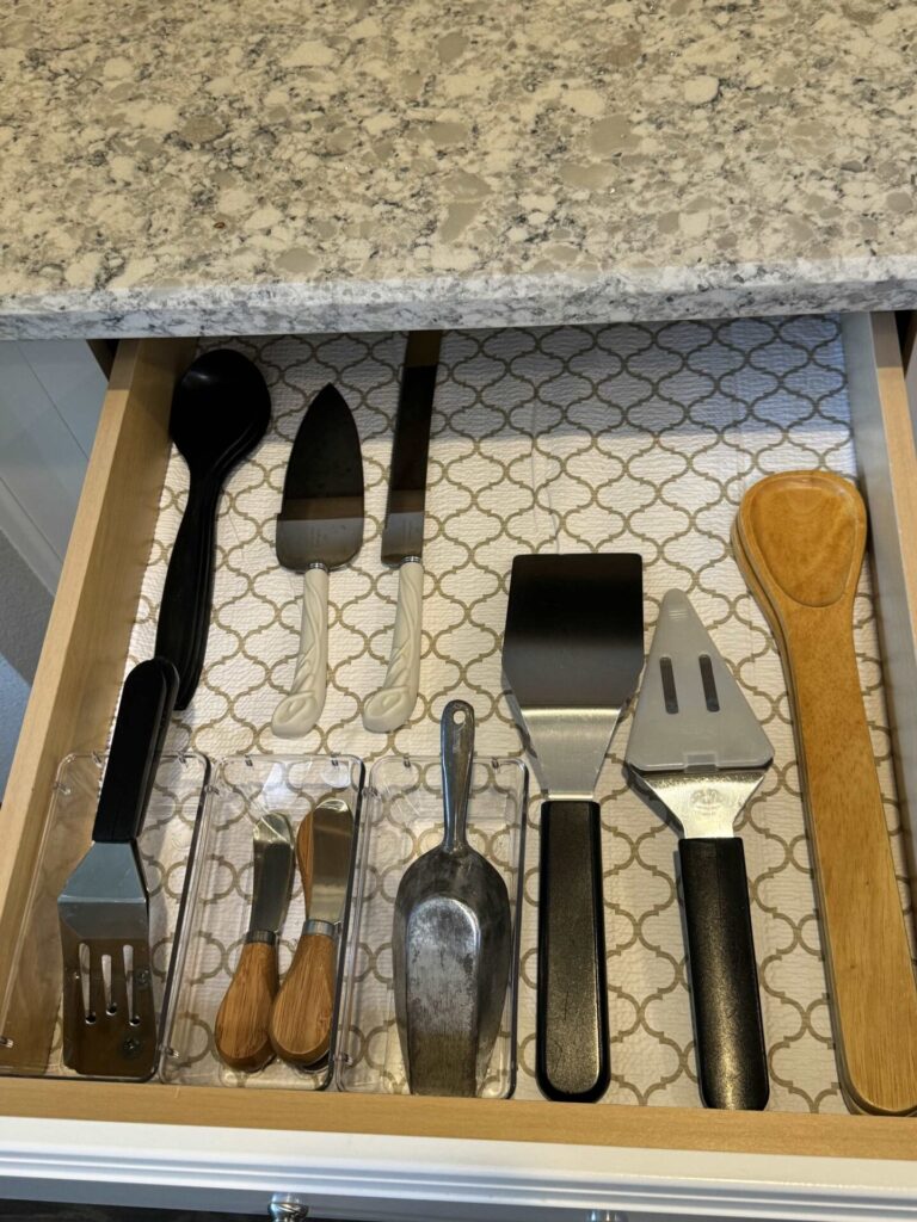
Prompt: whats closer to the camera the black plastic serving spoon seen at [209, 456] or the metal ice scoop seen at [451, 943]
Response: The metal ice scoop

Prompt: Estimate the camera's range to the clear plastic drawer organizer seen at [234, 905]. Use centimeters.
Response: 88.2 centimeters

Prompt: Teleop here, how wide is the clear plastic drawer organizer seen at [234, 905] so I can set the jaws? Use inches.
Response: 3.3 inches

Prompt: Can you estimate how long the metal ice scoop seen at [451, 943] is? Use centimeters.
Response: 19.5 centimeters

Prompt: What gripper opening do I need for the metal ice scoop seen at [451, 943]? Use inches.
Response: 2.3 inches

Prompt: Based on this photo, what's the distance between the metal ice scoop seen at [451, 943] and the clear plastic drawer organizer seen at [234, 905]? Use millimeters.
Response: 137 millimeters

